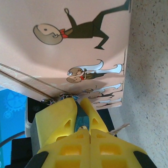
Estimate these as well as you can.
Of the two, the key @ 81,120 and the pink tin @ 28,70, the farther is the key.
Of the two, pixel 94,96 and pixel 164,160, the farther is pixel 164,160.
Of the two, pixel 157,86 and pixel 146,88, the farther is pixel 146,88.
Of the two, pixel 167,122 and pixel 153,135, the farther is pixel 153,135.
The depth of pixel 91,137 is 3.1 inches.
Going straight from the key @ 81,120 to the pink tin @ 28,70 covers 2.0 inches.
